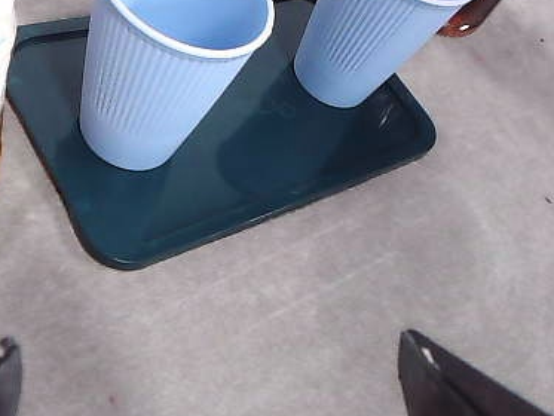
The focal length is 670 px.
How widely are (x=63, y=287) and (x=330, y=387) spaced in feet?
0.470

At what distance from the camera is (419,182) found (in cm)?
45.5

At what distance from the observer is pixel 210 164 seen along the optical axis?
15.09 inches

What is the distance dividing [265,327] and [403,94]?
0.708 feet

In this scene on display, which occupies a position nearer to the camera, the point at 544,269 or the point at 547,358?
the point at 547,358

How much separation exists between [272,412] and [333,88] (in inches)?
8.29

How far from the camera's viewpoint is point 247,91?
426 mm

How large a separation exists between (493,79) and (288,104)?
20.3cm

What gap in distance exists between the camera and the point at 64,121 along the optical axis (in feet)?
1.171

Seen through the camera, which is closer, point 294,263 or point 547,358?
point 294,263

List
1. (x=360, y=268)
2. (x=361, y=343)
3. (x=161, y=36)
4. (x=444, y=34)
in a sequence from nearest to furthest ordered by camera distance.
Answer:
(x=161, y=36) → (x=361, y=343) → (x=360, y=268) → (x=444, y=34)

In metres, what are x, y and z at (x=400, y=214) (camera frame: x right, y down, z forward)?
(0.077, 0.004, 0.432)

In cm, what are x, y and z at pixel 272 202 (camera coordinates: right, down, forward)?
(-0.3, -0.3, 38.7)

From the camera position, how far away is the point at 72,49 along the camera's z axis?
1.264ft

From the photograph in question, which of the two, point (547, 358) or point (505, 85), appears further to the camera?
point (505, 85)

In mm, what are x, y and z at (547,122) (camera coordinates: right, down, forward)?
(209, -67, 548)

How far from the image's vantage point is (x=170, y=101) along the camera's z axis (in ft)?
1.005

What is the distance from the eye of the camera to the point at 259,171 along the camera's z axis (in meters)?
0.396

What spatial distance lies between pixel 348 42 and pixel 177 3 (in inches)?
4.47

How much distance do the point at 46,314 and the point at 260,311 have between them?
0.360 feet

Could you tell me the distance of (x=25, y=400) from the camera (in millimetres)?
285

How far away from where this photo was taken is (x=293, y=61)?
0.458m

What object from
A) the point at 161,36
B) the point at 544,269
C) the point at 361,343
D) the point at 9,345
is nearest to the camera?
the point at 9,345
